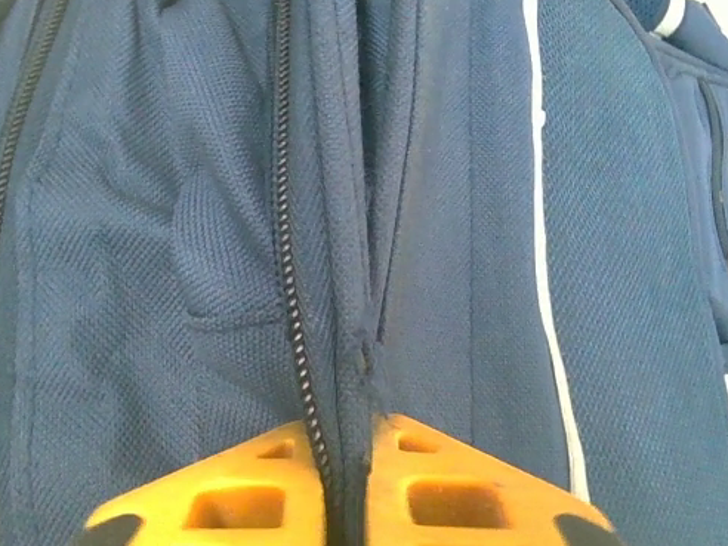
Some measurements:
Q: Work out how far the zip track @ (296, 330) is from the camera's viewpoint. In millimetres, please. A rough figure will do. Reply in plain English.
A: The z-distance from the camera to the zip track @ (296, 330) is 86 mm.
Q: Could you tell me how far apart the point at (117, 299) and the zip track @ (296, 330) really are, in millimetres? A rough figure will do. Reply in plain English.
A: The direct distance between the point at (117, 299) and the zip track @ (296, 330) works out to 43 mm.
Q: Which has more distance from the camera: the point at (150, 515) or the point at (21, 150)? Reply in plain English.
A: Of the point at (21, 150) and the point at (150, 515), the more remote from the camera is the point at (21, 150).
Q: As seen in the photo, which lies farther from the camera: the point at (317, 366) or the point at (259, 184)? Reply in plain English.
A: Between the point at (317, 366) and the point at (259, 184), the more distant from the lens is the point at (259, 184).
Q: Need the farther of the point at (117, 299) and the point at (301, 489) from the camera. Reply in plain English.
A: Comparing the point at (301, 489) and the point at (117, 299), the more distant object is the point at (117, 299).
